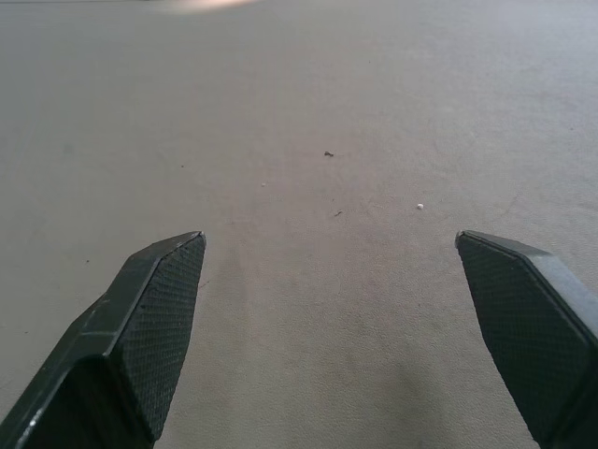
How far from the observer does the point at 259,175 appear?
16.0 cm

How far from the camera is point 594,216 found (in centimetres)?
13.9

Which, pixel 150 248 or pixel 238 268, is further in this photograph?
pixel 238 268

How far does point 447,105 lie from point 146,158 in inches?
6.12

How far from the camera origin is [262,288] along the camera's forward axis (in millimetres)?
124

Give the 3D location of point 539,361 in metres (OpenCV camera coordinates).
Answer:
(0.044, 0.025, 0.067)

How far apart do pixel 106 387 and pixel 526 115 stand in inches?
8.41

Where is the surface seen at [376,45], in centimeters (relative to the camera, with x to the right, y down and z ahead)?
(5.2, -12.3, 24.8)

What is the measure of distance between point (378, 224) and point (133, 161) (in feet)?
0.371

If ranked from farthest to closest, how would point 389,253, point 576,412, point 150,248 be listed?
point 389,253 → point 150,248 → point 576,412

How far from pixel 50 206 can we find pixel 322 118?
0.129 m

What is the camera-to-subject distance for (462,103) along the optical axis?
19.7 centimetres

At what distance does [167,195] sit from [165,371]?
9.4 centimetres

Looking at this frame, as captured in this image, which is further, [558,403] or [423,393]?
[423,393]

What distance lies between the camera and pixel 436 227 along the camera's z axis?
14.1cm

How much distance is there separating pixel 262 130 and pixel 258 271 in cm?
8.3

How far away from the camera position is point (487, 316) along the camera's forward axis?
0.278ft

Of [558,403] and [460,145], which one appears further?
[460,145]

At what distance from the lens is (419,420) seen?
95 millimetres

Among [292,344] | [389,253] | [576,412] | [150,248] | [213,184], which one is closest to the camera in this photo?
[576,412]

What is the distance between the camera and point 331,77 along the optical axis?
22.0 centimetres

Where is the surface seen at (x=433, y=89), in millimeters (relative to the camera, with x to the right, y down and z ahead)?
(76, -78, 208)

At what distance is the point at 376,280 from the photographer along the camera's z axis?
0.125 m
